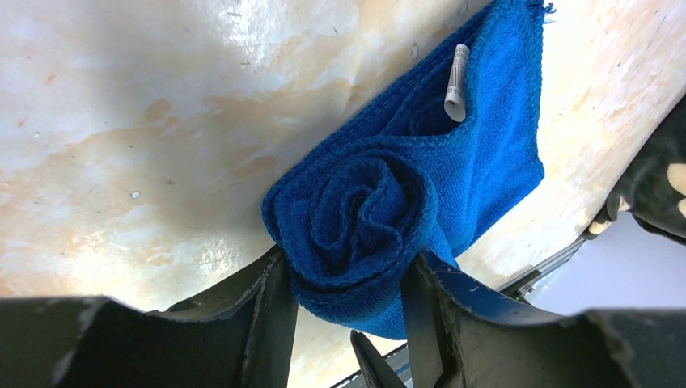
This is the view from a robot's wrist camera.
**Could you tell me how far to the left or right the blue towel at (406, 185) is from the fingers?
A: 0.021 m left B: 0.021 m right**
B: 0.021 m right

